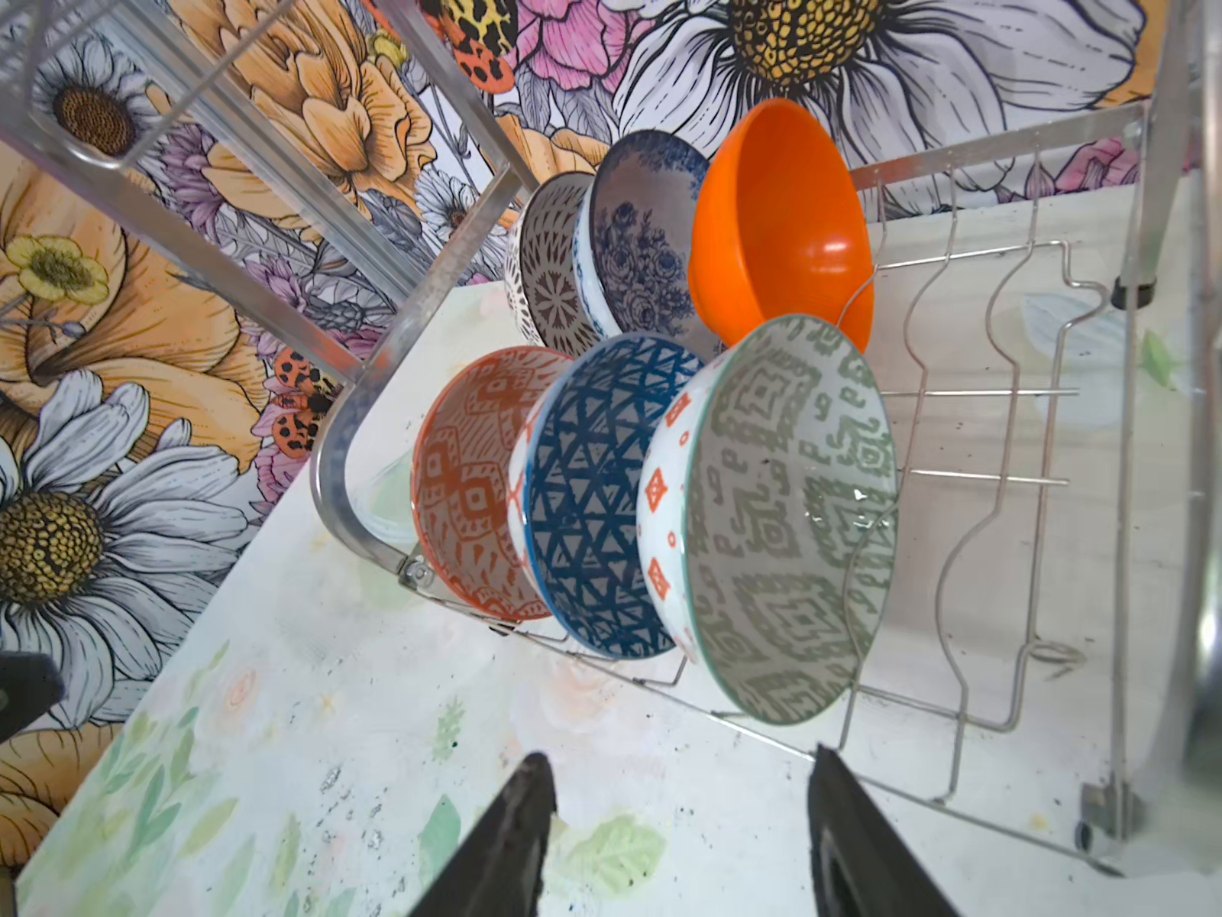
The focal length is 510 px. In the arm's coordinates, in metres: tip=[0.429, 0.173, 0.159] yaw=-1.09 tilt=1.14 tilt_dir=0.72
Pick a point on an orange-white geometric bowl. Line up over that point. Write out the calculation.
Orange-white geometric bowl: pixel (469, 476)
Spot straight below the gripper: (847, 825)
Gap right in the picture: about -0.138 m
Gap up in the picture: about 0.140 m
Picture right, in the arm's axes = (cos(yaw), sin(yaw)) = (cos(-1.09), sin(-1.09)) = (0.462, -0.887)
Picture up, in the arm's axes = (-sin(yaw), cos(yaw)) = (0.887, 0.462)
Move = gap right * picture right + gap up * picture up = -0.138 * (0.462, -0.887) + 0.140 * (0.887, 0.462) = (0.060, 0.187) m
Goal = tip + move = (0.429, 0.173) + (0.060, 0.187) = (0.489, 0.360) m
Distance to move = sqrt(0.060^2 + 0.187^2) = 0.196 m
Lined up before moving (within 0.02 m)? 0.196 >= 0.02, so no
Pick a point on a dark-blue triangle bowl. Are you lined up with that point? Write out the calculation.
Dark-blue triangle bowl: pixel (595, 491)
Spot straight below the gripper: (847, 825)
Gap right in the picture: about -0.041 m
Gap up in the picture: about 0.086 m
Picture right, in the arm's axes = (cos(yaw), sin(yaw)) = (cos(-1.09), sin(-1.09)) = (0.462, -0.887)
Picture up, in the arm's axes = (-sin(yaw), cos(yaw)) = (0.887, 0.462)
Move = gap right * picture right + gap up * picture up = -0.041 * (0.462, -0.887) + 0.086 * (0.887, 0.462) = (0.057, 0.076) m
Goal = tip + move = (0.429, 0.173) + (0.057, 0.076) = (0.486, 0.249) m
Distance to move = sqrt(0.057^2 + 0.076^2) = 0.095 m
Lined up (within 0.02 m)? 0.095 >= 0.02, so no
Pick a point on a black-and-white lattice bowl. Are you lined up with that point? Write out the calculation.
Black-and-white lattice bowl: pixel (551, 262)
Spot straight below the gripper: (847, 825)
Gap right in the picture: about -0.081 m
Gap up in the picture: about 0.233 m
Picture right, in the arm's axes = (cos(yaw), sin(yaw)) = (cos(-1.09), sin(-1.09)) = (0.462, -0.887)
Picture up, in the arm's axes = (-sin(yaw), cos(yaw)) = (0.887, 0.462)
Move = gap right * picture right + gap up * picture up = -0.081 * (0.462, -0.887) + 0.233 * (0.887, 0.462) = (0.169, 0.179) m
Goal = tip + move = (0.429, 0.173) + (0.169, 0.179) = (0.598, 0.352) m
Distance to move = sqrt(0.169^2 + 0.179^2) = 0.246 m
Lined up (within 0.02 m)? 0.246 >= 0.02, so no
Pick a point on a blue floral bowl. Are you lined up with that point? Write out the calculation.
Blue floral bowl: pixel (642, 238)
Spot straight below the gripper: (847, 825)
Gap right in the picture: about -0.043 m
Gap up in the picture: about 0.268 m
Picture right, in the arm's axes = (cos(yaw), sin(yaw)) = (cos(-1.09), sin(-1.09)) = (0.462, -0.887)
Picture up, in the arm's axes = (-sin(yaw), cos(yaw)) = (0.887, 0.462)
Move = gap right * picture right + gap up * picture up = -0.043 * (0.462, -0.887) + 0.268 * (0.887, 0.462) = (0.218, 0.162) m
Goal = tip + move = (0.429, 0.173) + (0.218, 0.162) = (0.647, 0.335) m
Distance to move = sqrt(0.218^2 + 0.162^2) = 0.272 m
Lined up (within 0.02 m)? 0.272 >= 0.02, so no
